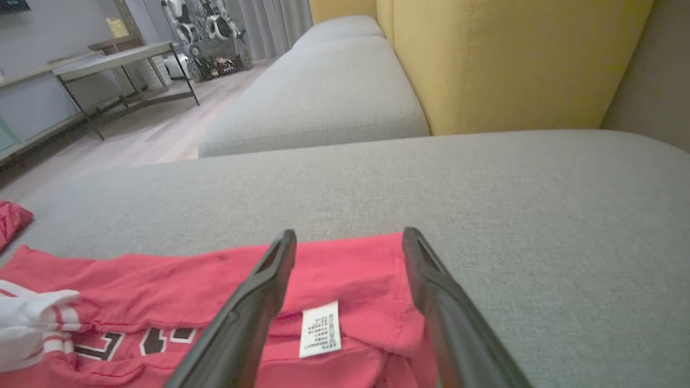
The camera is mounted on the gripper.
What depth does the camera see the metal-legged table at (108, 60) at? 162.5 cm.
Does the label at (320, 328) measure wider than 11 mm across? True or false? true
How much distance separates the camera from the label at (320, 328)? Its depth is about 16.4 cm.
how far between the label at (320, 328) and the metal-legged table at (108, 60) Best guess: 235.7 cm.
